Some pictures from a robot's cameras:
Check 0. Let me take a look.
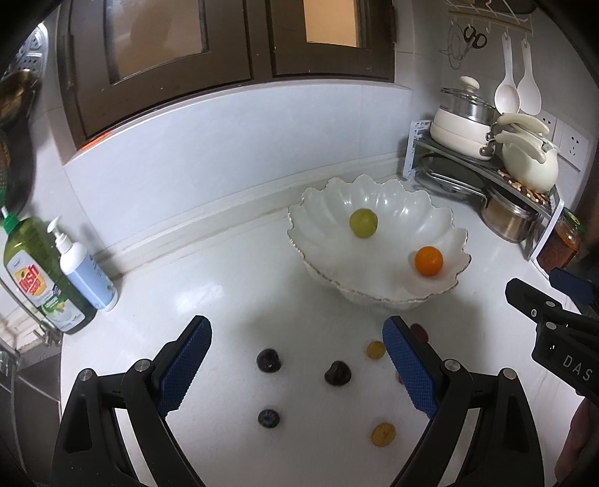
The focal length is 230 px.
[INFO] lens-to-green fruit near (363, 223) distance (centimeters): 36.6
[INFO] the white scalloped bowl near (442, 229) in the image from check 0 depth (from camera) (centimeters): 33.7
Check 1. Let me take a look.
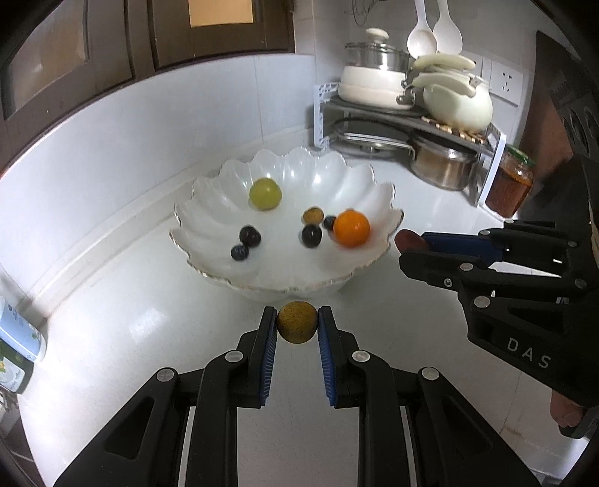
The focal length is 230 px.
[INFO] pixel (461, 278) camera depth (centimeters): 8.4
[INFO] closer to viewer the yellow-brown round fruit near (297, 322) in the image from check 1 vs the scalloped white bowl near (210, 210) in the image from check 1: yellow-brown round fruit
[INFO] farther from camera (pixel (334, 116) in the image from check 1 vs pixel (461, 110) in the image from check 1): pixel (334, 116) in the image from check 1
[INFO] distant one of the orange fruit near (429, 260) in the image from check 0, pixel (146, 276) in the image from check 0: pixel (146, 276) in the image from check 0
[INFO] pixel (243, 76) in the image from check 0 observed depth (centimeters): 32.9
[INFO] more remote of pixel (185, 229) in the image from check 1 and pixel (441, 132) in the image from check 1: pixel (441, 132) in the image from check 1
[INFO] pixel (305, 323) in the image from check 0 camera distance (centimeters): 28.6
